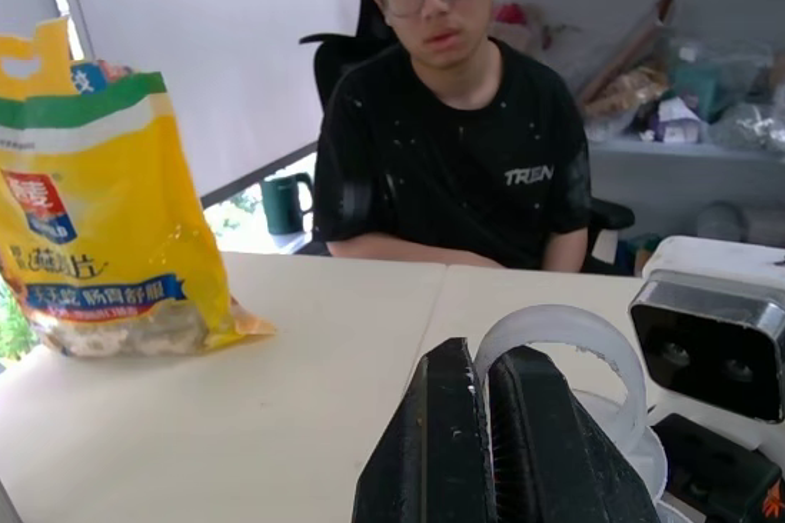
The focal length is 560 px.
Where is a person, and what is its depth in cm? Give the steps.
Position in the image: (451, 139)
Edges: (323, 116), (582, 121)
Size in the image = sqrt((582 - 323)^2 + (121 - 116)^2) = 259 px
Real size: about 41.7 cm
Distance = focal length * real size / size in the image = 560 * 41.7 / 259 = 90.2 cm
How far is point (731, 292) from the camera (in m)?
0.142
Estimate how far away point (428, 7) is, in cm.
74.0
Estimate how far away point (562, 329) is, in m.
0.093
